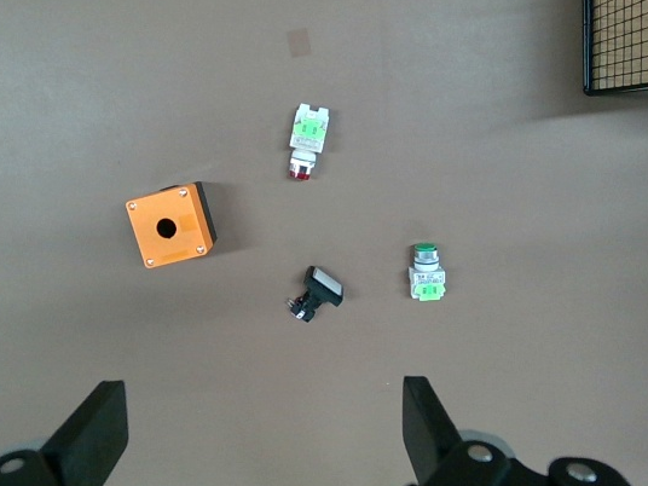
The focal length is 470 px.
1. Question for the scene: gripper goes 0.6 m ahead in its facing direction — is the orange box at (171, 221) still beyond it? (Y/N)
N
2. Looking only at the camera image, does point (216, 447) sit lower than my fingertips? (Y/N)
Y
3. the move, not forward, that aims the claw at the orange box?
left by 0.130 m, up by 0.020 m
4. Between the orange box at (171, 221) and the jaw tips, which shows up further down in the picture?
the jaw tips
